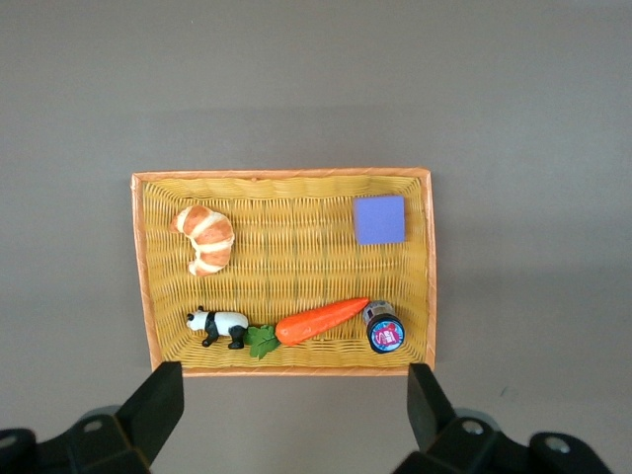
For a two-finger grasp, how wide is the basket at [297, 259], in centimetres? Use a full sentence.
Width-wise, the basket at [297, 259] comes in at 27.9 cm.
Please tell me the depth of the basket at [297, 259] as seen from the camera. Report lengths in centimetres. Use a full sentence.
The basket at [297, 259] appears at a camera distance of 57.3 cm.
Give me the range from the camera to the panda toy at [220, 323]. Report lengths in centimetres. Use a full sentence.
Measured from the camera, the panda toy at [220, 323] is 55.3 cm away.
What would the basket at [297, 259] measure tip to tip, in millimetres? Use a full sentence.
The true length of the basket at [297, 259], not its pixel size, is 397 mm.
